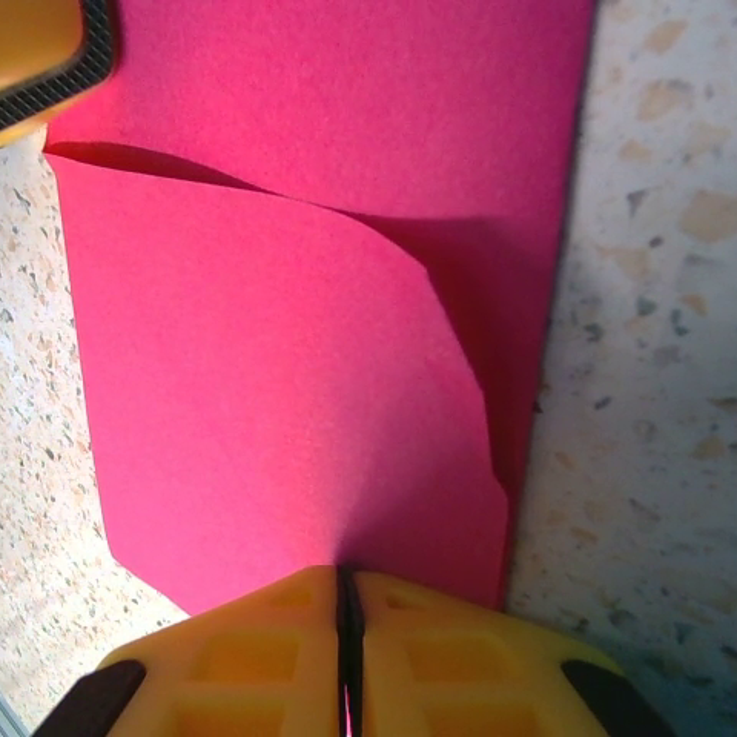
For the jaws to reach the pink sheet at (418, 118), they need to travel 0 inches right, 3 inches up and 0 inches back.
